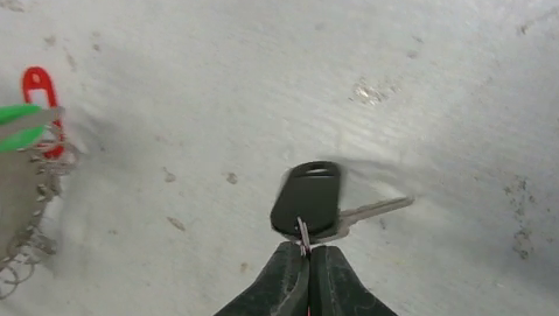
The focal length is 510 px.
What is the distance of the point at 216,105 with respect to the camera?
22.4 centimetres

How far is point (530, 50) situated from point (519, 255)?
7.0 centimetres

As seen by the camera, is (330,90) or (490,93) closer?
(490,93)

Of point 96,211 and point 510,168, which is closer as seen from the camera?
point 510,168

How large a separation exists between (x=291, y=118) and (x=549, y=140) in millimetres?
96

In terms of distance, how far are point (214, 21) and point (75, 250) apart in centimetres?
16.7

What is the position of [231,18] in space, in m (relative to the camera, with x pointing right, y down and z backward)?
(-0.019, -0.056, -0.210)

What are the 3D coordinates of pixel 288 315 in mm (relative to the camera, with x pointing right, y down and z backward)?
(2, 27, -86)

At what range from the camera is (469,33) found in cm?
16.4

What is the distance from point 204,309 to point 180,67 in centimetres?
12.0

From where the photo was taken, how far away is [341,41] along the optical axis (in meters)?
0.188

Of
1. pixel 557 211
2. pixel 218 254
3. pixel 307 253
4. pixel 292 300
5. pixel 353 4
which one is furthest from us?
pixel 218 254

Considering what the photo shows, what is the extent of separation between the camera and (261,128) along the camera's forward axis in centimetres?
21.4

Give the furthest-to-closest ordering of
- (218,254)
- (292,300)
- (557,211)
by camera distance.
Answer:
(218,254) > (557,211) > (292,300)

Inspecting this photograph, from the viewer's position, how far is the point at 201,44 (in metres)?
0.221

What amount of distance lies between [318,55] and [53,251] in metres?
0.214

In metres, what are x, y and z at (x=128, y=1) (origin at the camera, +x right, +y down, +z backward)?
(-0.067, -0.070, -0.236)

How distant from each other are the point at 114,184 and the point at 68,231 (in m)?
0.055

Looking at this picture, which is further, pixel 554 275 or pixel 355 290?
pixel 554 275

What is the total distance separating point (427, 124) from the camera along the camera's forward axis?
0.178m

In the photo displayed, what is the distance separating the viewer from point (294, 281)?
0.105 m

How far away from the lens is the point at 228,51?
0.215m

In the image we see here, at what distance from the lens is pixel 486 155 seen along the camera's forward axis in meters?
0.169
